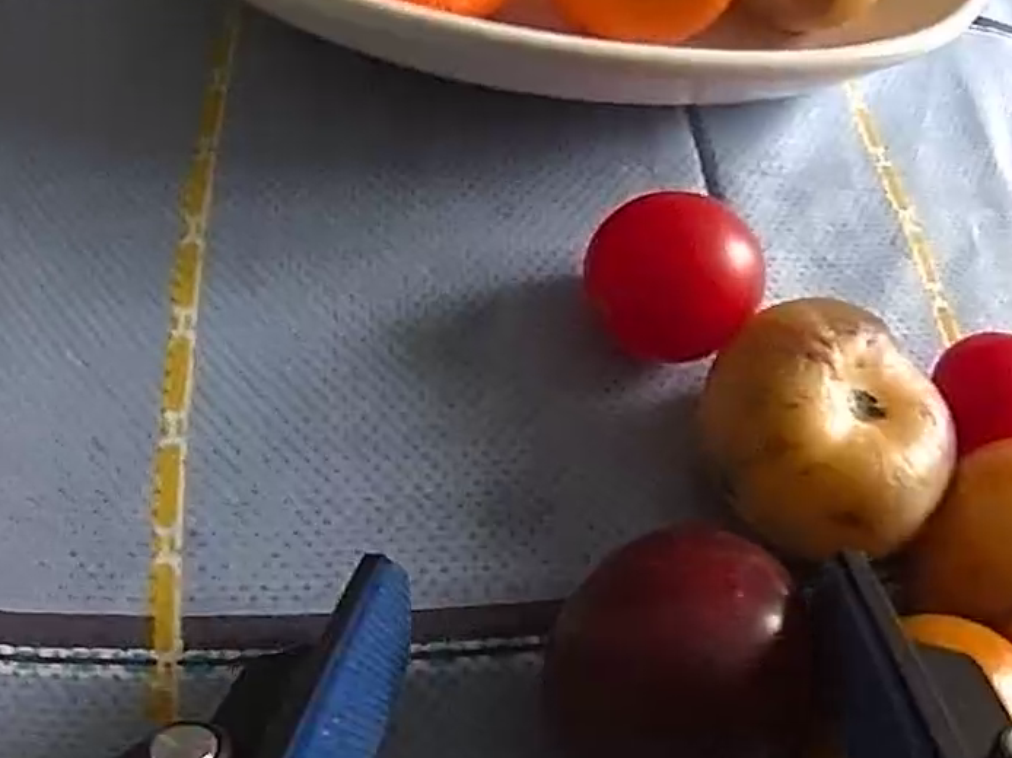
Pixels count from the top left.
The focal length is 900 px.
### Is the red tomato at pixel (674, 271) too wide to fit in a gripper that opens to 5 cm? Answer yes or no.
No.

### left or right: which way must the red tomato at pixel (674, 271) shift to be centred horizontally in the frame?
Left.

